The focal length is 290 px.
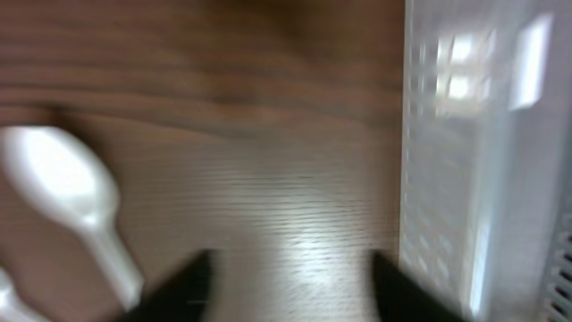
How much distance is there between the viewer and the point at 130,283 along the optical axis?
0.198 meters

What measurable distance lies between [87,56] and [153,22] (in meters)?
0.041

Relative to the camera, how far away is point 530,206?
0.642 feet

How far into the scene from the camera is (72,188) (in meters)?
0.170

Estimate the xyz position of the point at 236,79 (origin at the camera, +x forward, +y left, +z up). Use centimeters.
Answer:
(16.3, 2.9, 4.6)

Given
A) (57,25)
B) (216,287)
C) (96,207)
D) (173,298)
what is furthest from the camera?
(216,287)

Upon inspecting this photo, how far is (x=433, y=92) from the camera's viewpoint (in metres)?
0.170

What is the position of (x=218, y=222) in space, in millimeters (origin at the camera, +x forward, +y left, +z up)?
(188, 45, -39)

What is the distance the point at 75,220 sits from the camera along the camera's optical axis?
18.2 cm

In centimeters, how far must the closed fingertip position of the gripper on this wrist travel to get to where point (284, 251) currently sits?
10.6

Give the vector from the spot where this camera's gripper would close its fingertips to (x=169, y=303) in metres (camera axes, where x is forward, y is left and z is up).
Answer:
(-0.015, 0.032, -0.006)

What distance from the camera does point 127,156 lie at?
0.172 metres

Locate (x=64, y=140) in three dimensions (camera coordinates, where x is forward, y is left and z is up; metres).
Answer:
(0.164, 0.128, 0.012)

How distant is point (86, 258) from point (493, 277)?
0.942ft

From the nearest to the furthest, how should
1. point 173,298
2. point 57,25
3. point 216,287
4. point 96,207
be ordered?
point 173,298
point 57,25
point 96,207
point 216,287

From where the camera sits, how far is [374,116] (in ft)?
0.570

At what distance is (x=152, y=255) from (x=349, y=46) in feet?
0.591

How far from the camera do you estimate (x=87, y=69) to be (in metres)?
0.157

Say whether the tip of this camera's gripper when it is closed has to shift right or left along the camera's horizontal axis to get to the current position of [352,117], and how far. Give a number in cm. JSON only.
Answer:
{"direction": "right", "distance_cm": 3.9}

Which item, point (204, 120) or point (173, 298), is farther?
point (204, 120)

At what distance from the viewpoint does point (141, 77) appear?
0.525 ft

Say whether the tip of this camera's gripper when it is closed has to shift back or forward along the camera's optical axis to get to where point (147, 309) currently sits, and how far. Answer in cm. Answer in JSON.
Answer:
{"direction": "back", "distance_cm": 2.6}

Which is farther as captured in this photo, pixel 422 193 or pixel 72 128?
pixel 422 193

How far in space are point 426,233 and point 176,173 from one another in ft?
0.559

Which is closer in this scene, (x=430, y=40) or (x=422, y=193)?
(x=430, y=40)

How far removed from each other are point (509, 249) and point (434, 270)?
55mm

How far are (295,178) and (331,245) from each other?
55 mm
